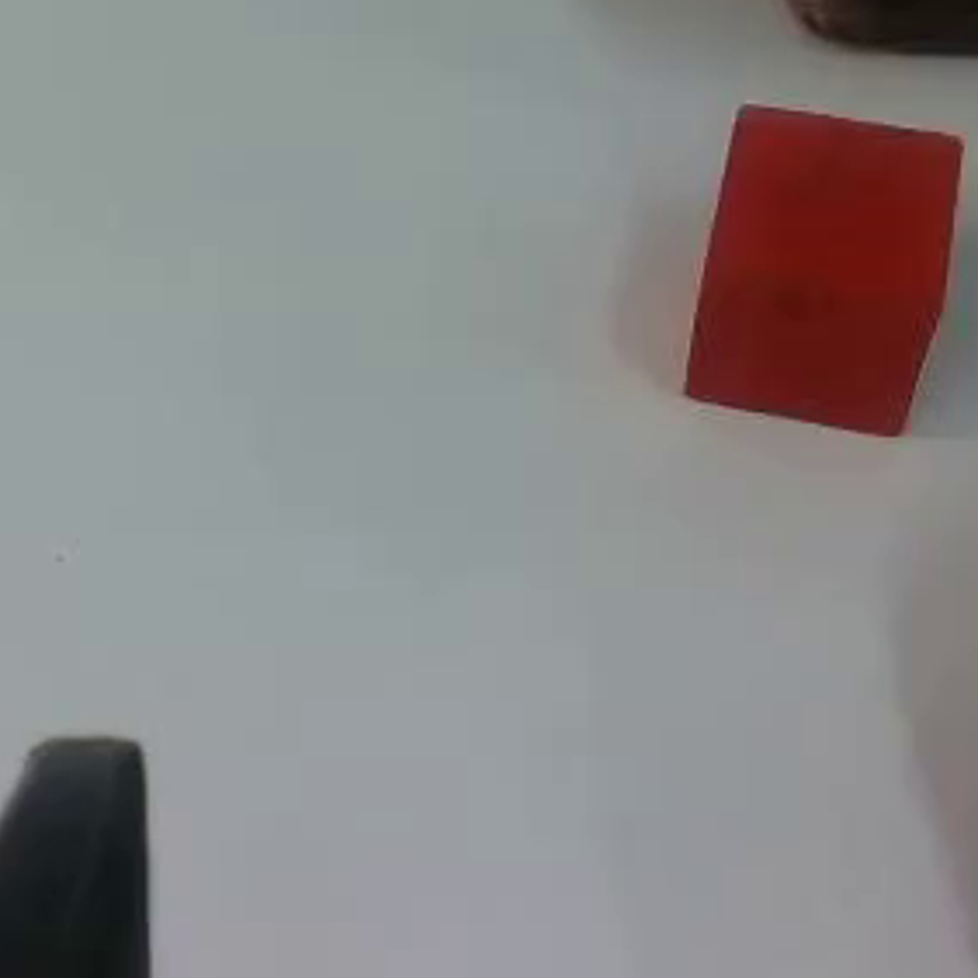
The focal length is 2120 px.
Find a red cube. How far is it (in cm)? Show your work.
Position in the image: (823, 268)
Edge pixels: (801, 416), (851, 118)
Apparent span = sqrt((851 - 801)^2 + (416 - 118)^2) = 302 px
True span: about 6.7 cm
Depth = focal length * true span / apparent span = 2120 * 6.7 / 302 = 47.0 cm
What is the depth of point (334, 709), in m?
0.443
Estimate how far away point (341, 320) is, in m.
0.510
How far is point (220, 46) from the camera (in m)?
0.573
